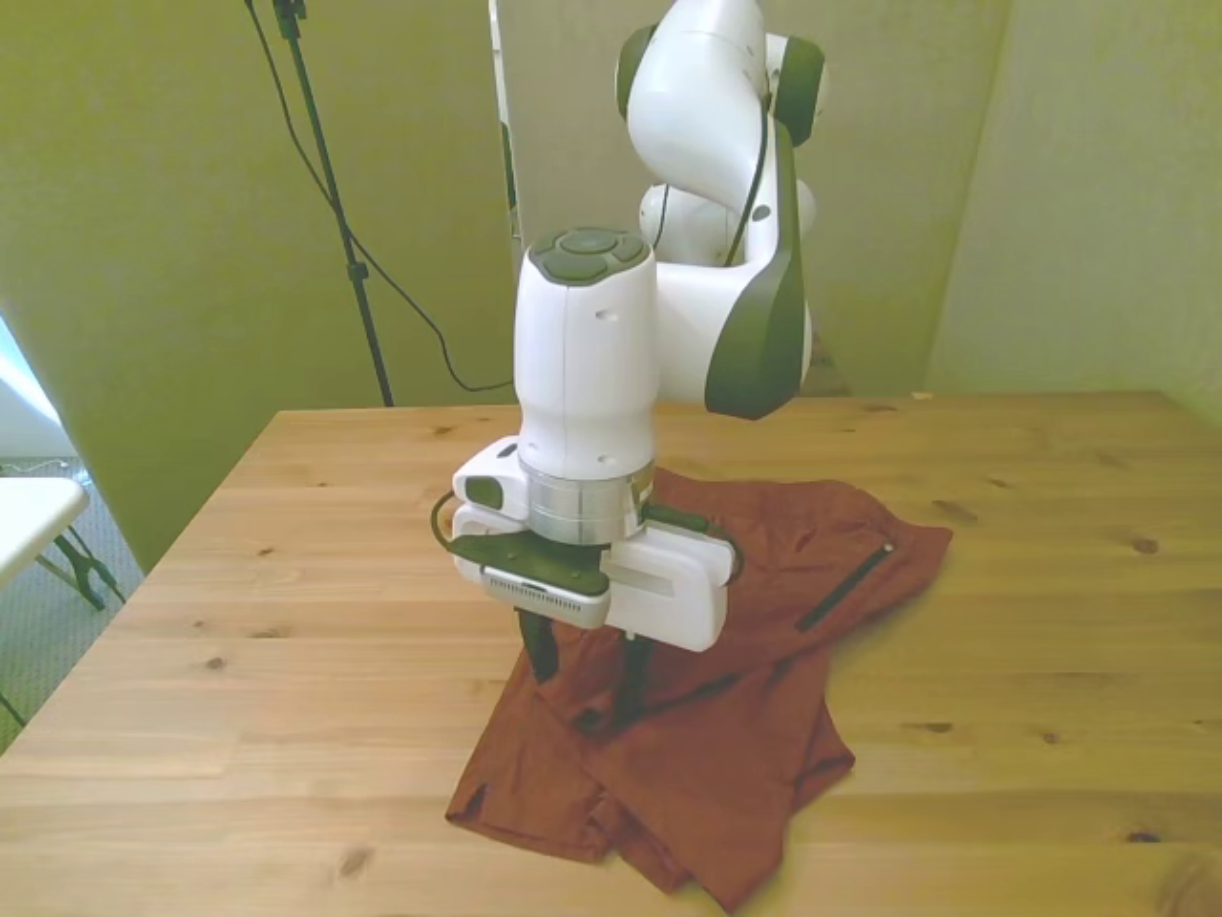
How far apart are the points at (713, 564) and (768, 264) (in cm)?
20.0
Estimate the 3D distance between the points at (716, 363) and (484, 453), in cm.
17.1
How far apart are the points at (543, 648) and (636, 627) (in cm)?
9.9
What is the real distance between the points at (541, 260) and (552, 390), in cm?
7.1
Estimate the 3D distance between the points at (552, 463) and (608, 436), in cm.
3.7
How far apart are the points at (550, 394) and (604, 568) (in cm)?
13.6
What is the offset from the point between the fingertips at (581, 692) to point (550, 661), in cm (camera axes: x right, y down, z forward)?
-2.4, -2.2, 0.5
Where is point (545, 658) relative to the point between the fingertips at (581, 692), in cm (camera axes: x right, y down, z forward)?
-2.8, -2.9, -0.7
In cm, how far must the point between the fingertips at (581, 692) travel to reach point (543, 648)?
4.9
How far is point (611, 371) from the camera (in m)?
0.415
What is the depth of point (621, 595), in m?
0.501
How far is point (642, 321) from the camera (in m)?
0.415
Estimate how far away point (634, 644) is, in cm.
52.5
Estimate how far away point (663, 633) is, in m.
0.499
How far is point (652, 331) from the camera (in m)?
0.424
